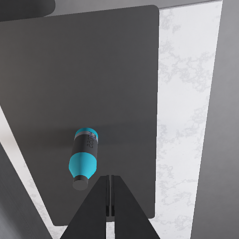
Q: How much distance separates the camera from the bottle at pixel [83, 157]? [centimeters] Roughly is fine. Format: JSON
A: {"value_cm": 42}
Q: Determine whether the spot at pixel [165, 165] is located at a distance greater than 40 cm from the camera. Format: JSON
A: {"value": true}
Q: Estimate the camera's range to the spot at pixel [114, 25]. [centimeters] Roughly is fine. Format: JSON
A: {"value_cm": 39}
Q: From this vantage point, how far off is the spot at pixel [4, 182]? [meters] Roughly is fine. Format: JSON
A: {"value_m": 0.98}
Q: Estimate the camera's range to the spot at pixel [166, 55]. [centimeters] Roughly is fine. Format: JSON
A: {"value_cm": 43}
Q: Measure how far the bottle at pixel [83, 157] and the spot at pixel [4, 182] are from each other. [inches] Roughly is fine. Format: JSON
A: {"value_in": 30}
